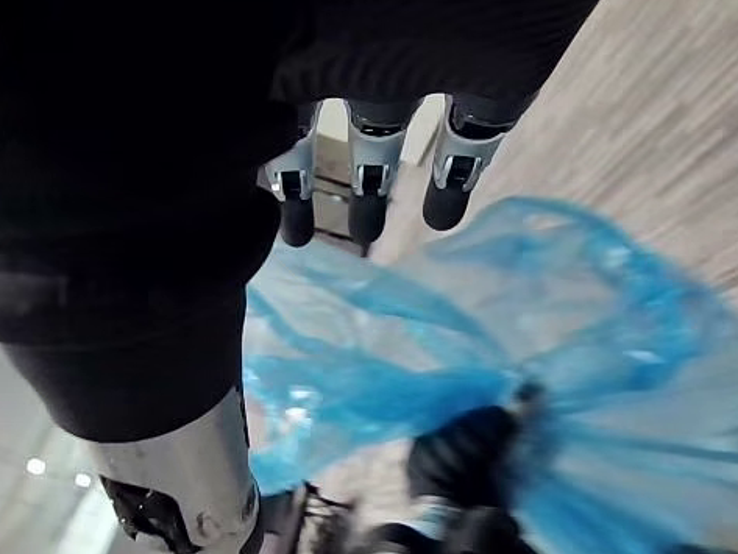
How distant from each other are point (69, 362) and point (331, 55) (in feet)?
0.225

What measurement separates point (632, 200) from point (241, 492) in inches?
54.48

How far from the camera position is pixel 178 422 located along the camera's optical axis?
13.6 centimetres

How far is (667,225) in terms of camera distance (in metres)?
1.176

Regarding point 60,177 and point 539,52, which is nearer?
point 60,177

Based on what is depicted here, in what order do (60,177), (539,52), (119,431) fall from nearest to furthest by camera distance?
(60,177), (539,52), (119,431)

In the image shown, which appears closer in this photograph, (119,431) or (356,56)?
(356,56)

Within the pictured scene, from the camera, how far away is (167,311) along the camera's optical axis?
0.070m

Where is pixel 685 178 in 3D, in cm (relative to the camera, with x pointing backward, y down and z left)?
(-119.0, -21.7, -71.0)

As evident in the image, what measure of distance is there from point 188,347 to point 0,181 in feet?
0.161

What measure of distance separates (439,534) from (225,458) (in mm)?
178

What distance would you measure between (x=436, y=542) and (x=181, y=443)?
0.198 meters

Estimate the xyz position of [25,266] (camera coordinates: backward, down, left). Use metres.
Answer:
(-0.057, -0.002, 0.045)

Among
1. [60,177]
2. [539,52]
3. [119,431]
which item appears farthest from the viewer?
[119,431]

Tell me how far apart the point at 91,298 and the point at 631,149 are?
1.608m

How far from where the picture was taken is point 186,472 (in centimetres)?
15.3

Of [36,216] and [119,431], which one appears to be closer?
[36,216]

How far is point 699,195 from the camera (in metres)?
1.127

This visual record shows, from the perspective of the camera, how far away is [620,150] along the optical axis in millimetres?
1476

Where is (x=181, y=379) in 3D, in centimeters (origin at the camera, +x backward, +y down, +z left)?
(-12.4, 2.9, 5.2)

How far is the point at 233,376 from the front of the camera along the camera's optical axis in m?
0.142

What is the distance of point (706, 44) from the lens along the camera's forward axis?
4.356 ft

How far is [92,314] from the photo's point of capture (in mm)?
63
